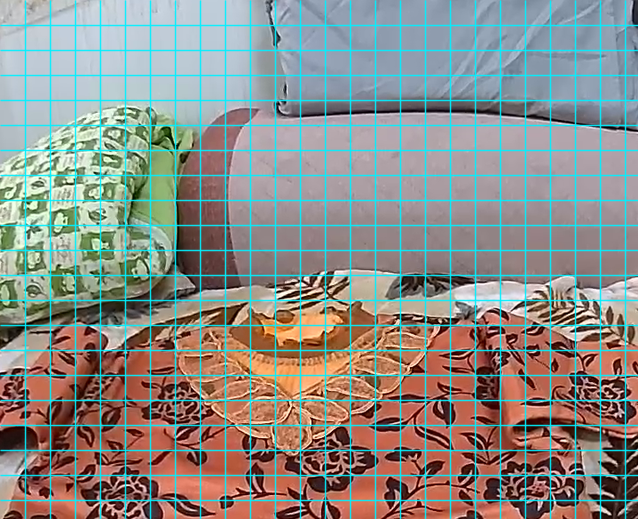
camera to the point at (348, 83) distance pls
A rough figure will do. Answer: 32 inches from the camera.
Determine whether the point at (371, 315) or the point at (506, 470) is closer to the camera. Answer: The point at (506, 470) is in front.
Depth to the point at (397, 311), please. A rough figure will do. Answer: Looks like 25 inches.
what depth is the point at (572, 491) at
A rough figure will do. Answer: Roughly 13 inches.
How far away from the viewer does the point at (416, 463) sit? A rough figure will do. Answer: Close to 16 inches.
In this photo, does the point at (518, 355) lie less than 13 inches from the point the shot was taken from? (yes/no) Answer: no
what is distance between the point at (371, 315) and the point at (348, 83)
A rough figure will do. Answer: ~16 inches
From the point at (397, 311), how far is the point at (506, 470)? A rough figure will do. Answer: Close to 11 inches.
